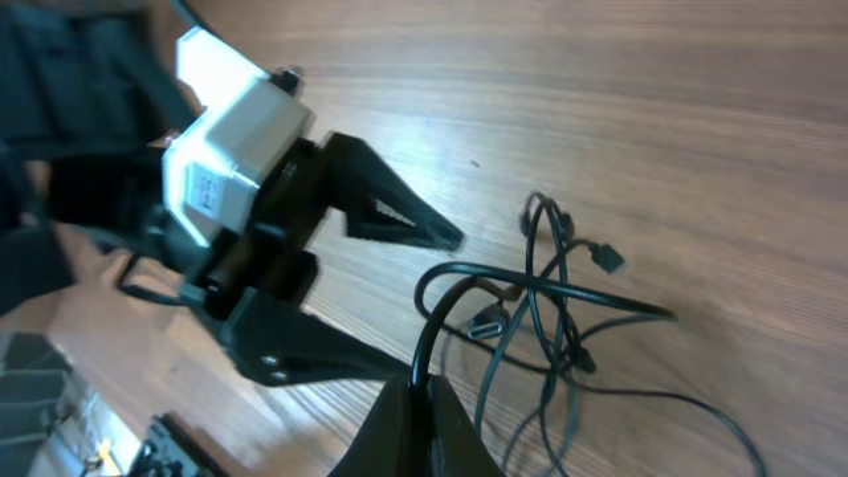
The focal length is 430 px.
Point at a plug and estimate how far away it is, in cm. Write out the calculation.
Pixel: (607, 257)
Endpoints: (595, 247), (622, 271)
Apparent size = sqrt((622 - 595)**2 + (271 - 247)**2) = 36 px
True size ~ 2.7 cm
Distance from the camera = focal length * true size / apparent size = 430 * 2.7 / 36 = 32.2 cm
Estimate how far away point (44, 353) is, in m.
2.10
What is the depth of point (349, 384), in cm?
43.6
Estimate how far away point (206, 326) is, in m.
0.18
